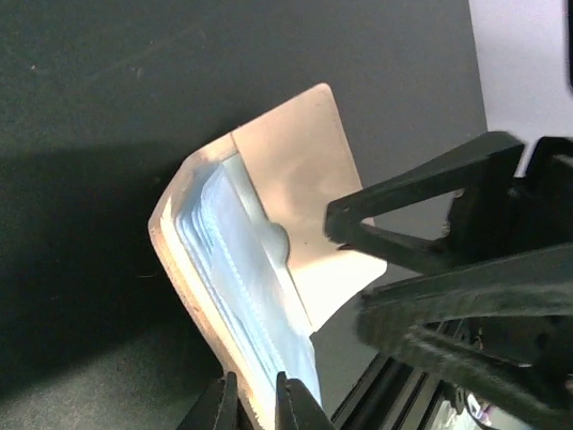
the open card holder at (307, 177) left or right of hand: right
the open card holder at (307, 177) vertical displacement from gripper boresight, wrist camera: up 21 mm
the open card holder at (307, 177) forward separation from fingertips along the tool axis: 112 mm
